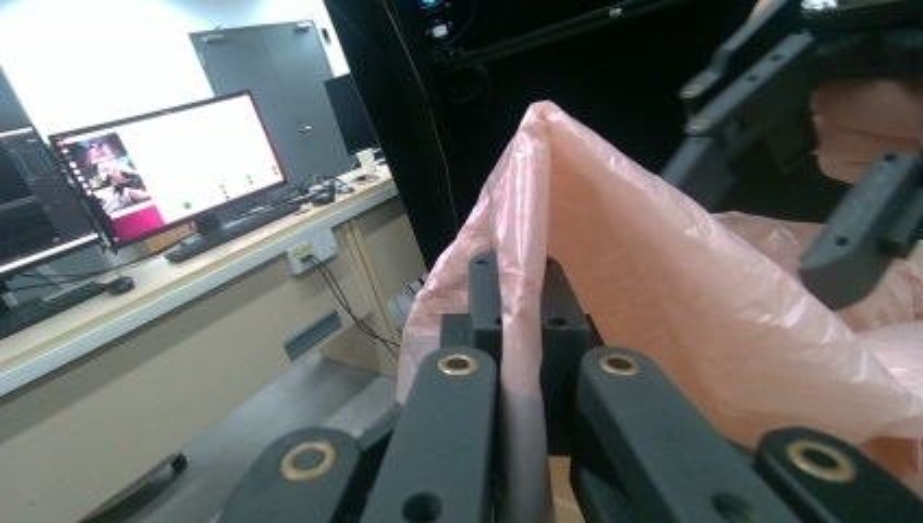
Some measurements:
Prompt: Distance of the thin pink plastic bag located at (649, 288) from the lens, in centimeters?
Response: 13.2 centimeters or so.

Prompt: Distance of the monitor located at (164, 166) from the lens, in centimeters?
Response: 148.5 centimeters or so.

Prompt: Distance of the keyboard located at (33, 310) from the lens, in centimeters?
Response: 123.7 centimeters or so.

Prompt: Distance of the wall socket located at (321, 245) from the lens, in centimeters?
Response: 150.6 centimeters or so.

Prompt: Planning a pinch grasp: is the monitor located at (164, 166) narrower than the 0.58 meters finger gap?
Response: yep

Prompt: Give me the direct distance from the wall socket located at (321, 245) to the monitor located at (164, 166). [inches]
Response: approx 21.8 inches

